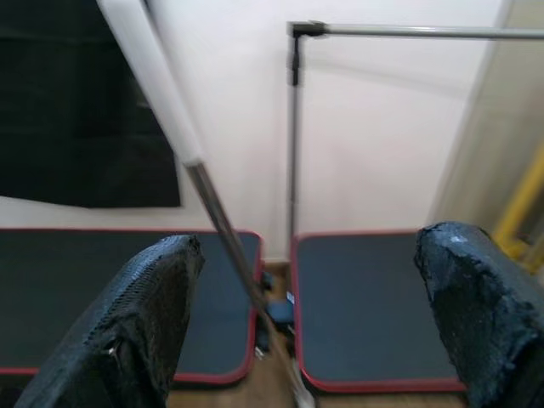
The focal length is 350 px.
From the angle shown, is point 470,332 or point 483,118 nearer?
point 470,332

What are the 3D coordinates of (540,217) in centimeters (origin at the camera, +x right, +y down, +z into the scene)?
(77.6, 5.0, 99.4)

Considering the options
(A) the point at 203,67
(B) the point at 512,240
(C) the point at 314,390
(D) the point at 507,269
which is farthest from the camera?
(B) the point at 512,240

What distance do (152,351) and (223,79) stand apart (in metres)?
0.76

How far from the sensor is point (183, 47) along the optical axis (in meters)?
0.72

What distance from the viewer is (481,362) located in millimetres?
70

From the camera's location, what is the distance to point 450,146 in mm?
880

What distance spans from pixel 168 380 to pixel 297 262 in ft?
1.71

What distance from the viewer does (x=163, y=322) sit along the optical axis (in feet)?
0.25

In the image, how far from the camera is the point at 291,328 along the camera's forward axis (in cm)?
50.5

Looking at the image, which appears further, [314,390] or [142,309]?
[314,390]

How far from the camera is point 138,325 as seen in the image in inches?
2.64

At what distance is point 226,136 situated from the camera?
836mm

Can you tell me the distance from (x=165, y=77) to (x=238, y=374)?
1.207ft

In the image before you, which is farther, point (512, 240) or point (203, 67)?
point (512, 240)

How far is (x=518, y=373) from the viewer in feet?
0.21

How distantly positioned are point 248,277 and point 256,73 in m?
0.48

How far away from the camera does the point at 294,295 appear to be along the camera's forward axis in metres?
0.54

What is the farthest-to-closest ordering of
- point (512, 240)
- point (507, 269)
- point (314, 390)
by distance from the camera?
point (512, 240)
point (314, 390)
point (507, 269)

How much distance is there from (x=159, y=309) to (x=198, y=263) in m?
0.03

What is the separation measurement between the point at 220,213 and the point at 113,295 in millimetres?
305

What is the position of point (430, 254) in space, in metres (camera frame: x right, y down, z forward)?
(0.041, 0.014, 0.089)

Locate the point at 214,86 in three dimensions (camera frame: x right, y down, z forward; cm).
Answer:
(-12.9, -25.5, 77.2)
